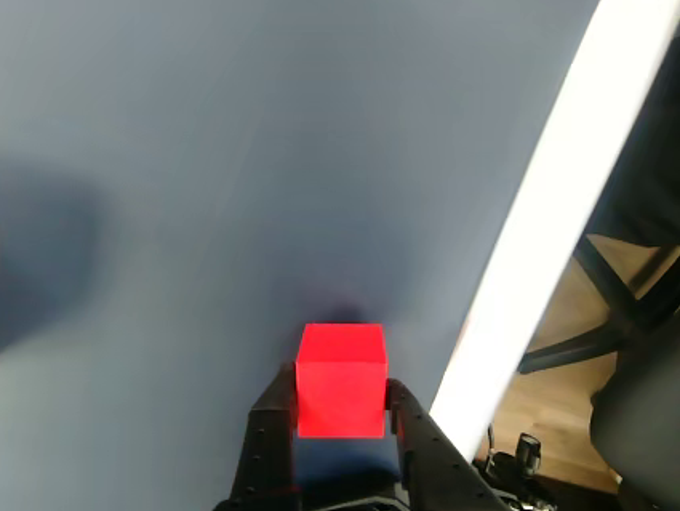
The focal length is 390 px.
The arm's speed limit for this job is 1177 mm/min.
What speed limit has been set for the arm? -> The arm's speed limit is 1177 mm/min.
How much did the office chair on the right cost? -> I can't tell the chair's price from a photo.
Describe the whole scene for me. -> A black gripper is holding a bright red cube over a smooth grey-blue surface with a white edge. Beyond the edge, on the right, there is a wood-look floor with the dark base of what looks like an office chair. A dark shadow falls on the surface at the left.
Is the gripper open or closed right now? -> The gripper is partly open, with its fingers closed around a cube.
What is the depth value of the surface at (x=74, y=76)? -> around 160 millimeters
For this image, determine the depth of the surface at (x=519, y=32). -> around 162 millimeters
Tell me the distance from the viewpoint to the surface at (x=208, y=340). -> around 174 millimeters
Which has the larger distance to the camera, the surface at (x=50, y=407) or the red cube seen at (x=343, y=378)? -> the surface at (x=50, y=407)
